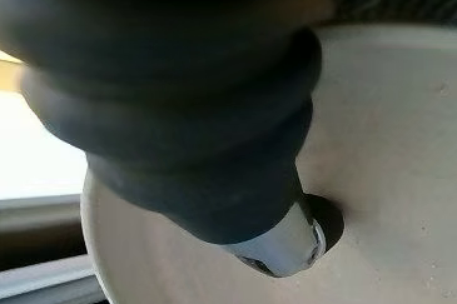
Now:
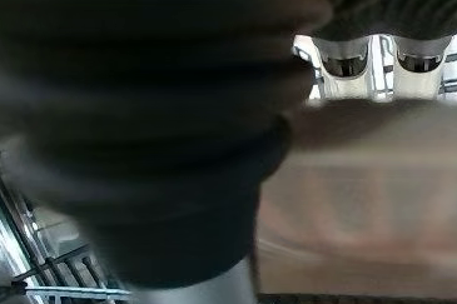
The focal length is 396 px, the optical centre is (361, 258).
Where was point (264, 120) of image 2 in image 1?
on the gripper
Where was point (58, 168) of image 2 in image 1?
on the gripper
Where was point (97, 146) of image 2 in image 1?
on the gripper
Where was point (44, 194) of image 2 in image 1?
on the gripper
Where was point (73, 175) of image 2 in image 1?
on the gripper
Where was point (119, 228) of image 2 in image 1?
on the gripper
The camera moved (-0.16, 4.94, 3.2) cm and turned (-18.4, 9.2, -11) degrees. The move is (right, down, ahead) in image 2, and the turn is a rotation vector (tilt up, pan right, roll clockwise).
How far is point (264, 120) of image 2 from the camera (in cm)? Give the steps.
Same point in image 1: it moves with the camera, so can't triangulate
Depth ≈ 6.3 cm
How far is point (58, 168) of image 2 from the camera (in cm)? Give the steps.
Same point in image 1: it moves with the camera, so can't triangulate
Depth ≈ 5.4 cm
